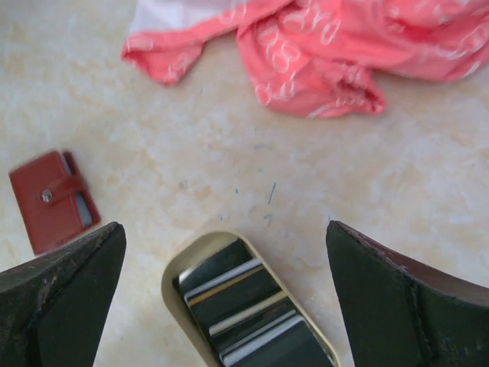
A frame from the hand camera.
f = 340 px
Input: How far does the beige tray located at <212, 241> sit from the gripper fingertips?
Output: 8.0 in.
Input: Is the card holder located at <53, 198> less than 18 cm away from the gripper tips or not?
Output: No.
